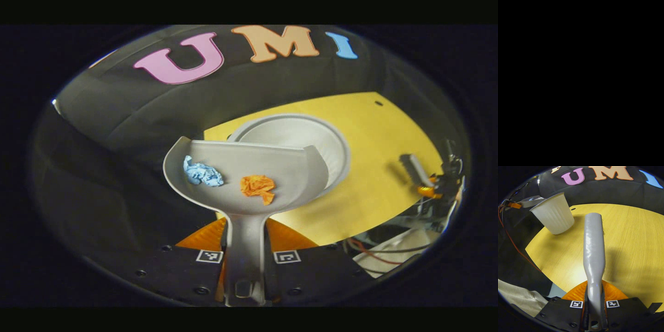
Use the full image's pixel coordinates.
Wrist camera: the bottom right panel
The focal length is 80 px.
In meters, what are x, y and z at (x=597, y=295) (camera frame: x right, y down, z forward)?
(0.019, 0.066, 0.078)

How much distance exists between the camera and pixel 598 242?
0.105m

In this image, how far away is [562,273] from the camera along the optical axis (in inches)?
9.77

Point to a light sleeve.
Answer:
(516, 299)

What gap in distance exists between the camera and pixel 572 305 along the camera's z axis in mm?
56

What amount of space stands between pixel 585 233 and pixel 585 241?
0.047ft

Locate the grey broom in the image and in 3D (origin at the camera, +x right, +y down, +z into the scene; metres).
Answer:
[593, 242], at (0.018, -0.011, 0.106)

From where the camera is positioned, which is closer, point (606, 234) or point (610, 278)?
point (610, 278)

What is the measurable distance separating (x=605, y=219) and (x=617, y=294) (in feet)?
1.187

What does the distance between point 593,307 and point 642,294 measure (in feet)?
0.563

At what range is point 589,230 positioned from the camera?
0.114 m

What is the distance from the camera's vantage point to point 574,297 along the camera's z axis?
77mm

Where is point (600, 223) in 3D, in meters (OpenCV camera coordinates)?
(0.032, -0.050, 0.119)

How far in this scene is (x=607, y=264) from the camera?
0.213 m

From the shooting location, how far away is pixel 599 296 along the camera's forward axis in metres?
0.077

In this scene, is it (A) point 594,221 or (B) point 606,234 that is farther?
(B) point 606,234

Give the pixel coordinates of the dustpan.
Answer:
[529, 201]

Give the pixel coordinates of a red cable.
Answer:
(514,244)

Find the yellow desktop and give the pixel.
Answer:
(643,254)

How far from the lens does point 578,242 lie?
0.986ft

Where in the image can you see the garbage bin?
[553, 217]

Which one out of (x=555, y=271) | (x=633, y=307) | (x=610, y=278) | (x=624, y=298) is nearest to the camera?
(x=633, y=307)

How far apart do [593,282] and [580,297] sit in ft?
0.094
